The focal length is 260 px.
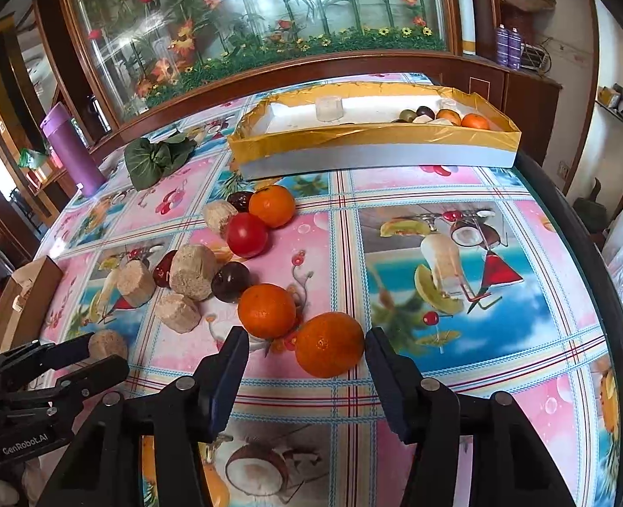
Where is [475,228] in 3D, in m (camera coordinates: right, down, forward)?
(0.121, -0.020, 0.167)

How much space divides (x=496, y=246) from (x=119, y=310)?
0.988ft

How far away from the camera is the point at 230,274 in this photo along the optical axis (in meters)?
0.151

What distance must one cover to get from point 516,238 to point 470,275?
2.39 inches

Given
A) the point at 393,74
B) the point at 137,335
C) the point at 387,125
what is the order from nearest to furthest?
the point at 137,335
the point at 387,125
the point at 393,74

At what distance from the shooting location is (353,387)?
0.388 feet

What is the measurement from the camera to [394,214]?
19.0 cm

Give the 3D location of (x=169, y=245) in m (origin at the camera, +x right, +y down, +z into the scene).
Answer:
(-0.130, -0.008, 0.216)

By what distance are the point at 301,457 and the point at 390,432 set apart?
4.4 centimetres

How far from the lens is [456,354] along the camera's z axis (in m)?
0.116

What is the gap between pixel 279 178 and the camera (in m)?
0.248

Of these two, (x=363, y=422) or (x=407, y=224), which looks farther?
(x=407, y=224)

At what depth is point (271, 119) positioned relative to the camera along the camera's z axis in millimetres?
342

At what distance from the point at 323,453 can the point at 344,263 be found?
11.4 centimetres

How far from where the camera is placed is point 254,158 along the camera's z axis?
22.8 centimetres

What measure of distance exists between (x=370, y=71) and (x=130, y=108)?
4.081 ft

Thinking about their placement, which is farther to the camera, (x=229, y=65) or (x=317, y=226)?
(x=229, y=65)

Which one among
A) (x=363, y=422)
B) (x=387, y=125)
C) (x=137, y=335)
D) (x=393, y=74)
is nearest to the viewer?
(x=363, y=422)

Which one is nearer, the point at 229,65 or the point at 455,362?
the point at 455,362

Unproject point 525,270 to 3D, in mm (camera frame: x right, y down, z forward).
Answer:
(147, 10, 136)

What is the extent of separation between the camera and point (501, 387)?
0.097 metres

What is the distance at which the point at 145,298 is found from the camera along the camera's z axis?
6.89 inches

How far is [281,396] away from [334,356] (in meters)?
0.040
